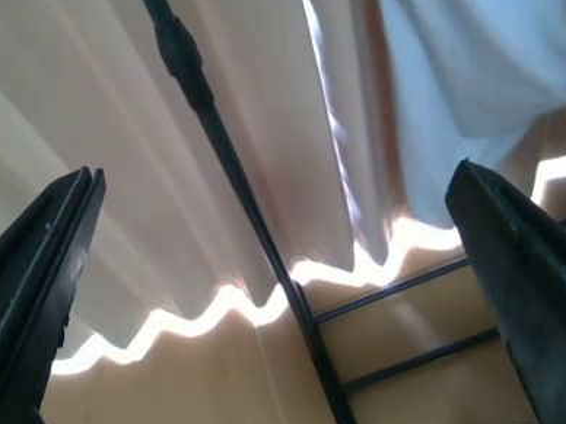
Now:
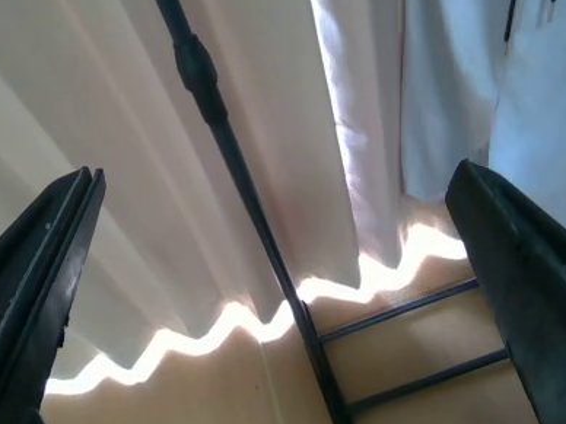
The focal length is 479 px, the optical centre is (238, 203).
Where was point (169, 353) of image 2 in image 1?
[164, 333]
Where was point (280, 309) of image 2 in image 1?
[274, 293]
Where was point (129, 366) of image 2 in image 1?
[124, 346]
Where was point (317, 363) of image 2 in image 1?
[311, 345]
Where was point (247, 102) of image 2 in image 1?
[236, 88]
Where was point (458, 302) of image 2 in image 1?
[449, 283]
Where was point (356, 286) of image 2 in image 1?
[350, 269]
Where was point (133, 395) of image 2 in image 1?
[129, 374]
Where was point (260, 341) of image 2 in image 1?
[255, 324]
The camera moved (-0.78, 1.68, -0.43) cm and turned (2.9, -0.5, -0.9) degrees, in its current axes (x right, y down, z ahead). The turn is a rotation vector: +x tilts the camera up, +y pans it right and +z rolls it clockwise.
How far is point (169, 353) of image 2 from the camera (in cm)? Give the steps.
In image 1: (164, 333)
Lens distortion: small
Corrected for the turn = (164, 333) rotated by (-2.9, 0.5, 0.9) degrees = (165, 358)
Parallax in y = 358 - 353 = 5 px, too small to triangulate
Estimated depth ≈ 120.3 cm
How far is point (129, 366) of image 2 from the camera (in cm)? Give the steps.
In image 1: (124, 346)
Lens distortion: small
Corrected for the turn = (124, 346) rotated by (-2.9, 0.5, 0.9) degrees = (124, 371)
Parallax in x = 124 - 129 = -5 px, too small to triangulate
Estimated depth ≈ 119.0 cm
